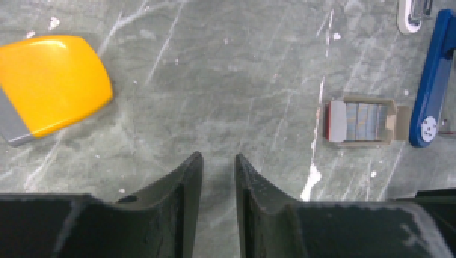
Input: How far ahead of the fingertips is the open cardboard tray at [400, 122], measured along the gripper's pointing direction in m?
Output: 0.074 m
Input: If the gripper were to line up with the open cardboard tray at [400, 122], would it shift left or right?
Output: Right
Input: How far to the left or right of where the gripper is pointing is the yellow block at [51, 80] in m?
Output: 0.077 m left
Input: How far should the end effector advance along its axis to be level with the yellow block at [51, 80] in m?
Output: 0.006 m
